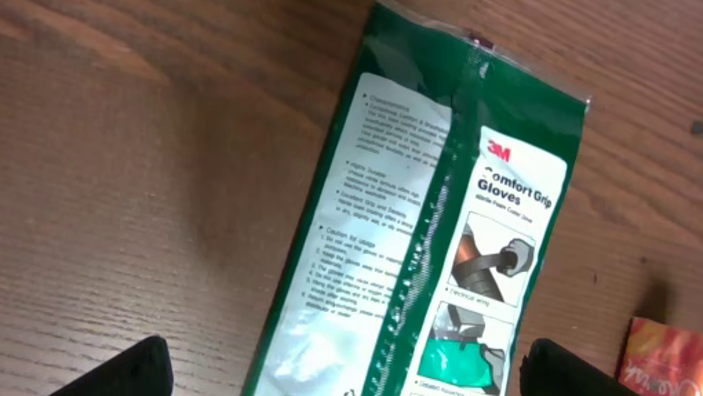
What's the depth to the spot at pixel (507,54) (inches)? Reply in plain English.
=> From the viewpoint of this photo, the spot at pixel (507,54) is 10.1 inches away.
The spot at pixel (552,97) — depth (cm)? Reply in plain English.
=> The spot at pixel (552,97) appears at a camera distance of 26.1 centimetres.
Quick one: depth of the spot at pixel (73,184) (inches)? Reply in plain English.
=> From the lens, the spot at pixel (73,184) is about 7.6 inches away.
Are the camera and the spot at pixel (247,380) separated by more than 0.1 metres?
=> Yes
